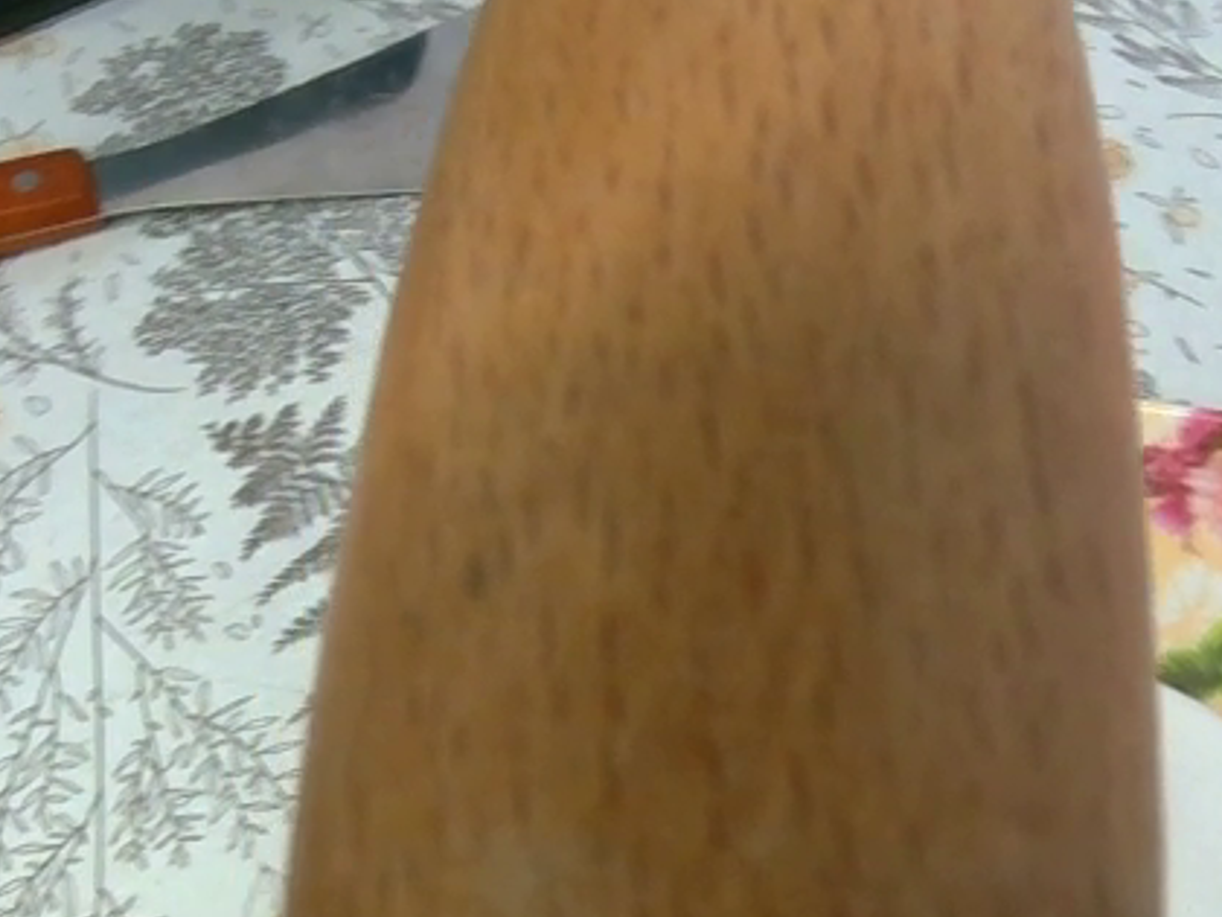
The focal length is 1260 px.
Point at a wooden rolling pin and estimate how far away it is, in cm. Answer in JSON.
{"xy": [728, 819], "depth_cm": 5.6}
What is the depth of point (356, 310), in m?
0.32
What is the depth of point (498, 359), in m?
0.06
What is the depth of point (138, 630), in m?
0.28
